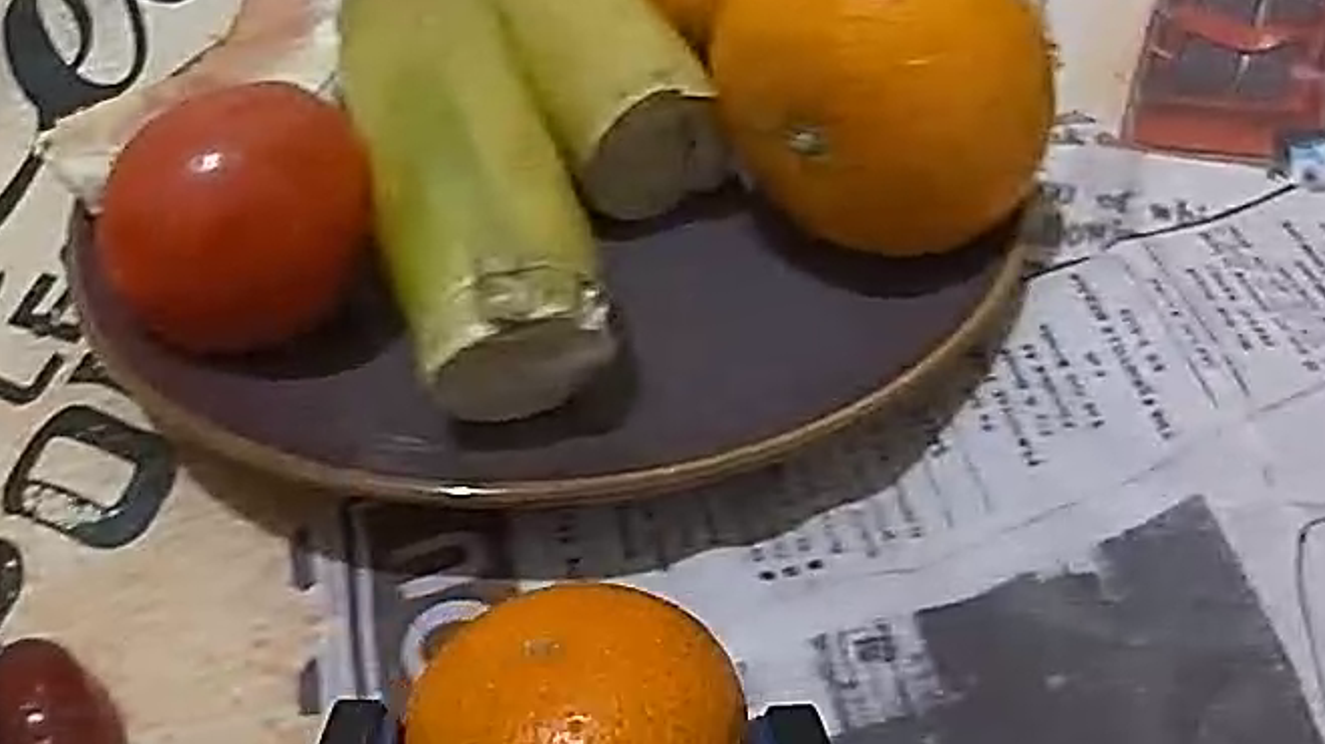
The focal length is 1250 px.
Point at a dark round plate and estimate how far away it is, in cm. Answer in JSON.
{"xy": [761, 340], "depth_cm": 21.5}
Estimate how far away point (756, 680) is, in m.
0.18
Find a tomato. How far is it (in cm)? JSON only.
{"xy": [236, 204], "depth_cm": 19.6}
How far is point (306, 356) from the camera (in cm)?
22.0
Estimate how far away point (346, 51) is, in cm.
23.4
